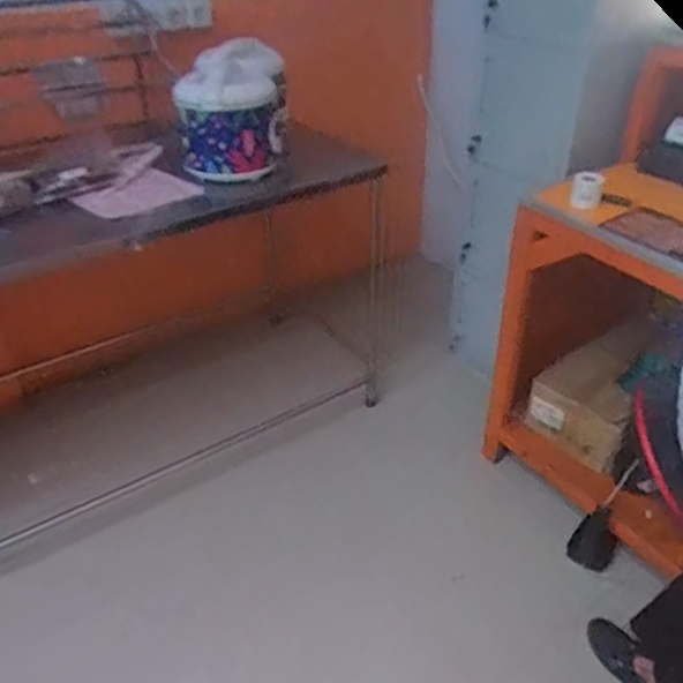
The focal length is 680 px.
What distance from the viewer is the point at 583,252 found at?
176.5cm

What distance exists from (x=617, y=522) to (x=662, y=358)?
465mm

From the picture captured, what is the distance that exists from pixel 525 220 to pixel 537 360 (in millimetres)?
453

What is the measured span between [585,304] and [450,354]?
0.715 m

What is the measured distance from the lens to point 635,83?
6.188 feet

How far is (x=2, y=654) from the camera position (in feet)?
6.580

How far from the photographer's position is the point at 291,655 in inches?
93.06

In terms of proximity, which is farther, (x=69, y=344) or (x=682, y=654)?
(x=69, y=344)

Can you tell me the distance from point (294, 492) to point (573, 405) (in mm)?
1034

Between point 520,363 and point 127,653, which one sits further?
point 127,653

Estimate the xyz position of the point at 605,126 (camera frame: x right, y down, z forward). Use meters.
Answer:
(0.763, -0.623, 1.958)

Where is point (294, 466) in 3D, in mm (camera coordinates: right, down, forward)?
(-168, 450, 2430)

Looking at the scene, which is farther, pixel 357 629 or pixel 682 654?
pixel 357 629

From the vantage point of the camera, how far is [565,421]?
2.022 m

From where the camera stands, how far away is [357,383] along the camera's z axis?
2459 mm

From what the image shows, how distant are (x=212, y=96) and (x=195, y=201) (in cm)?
31.1

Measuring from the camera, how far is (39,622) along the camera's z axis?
200.8 centimetres

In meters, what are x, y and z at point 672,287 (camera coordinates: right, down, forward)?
(0.851, -0.138, 1.742)

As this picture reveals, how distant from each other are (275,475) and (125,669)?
79.2cm

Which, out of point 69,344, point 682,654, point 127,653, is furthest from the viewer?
point 127,653

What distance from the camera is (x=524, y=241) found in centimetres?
181.5

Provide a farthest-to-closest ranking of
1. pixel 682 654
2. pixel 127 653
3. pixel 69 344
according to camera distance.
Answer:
1. pixel 127 653
2. pixel 69 344
3. pixel 682 654

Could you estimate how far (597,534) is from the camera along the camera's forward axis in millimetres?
1874
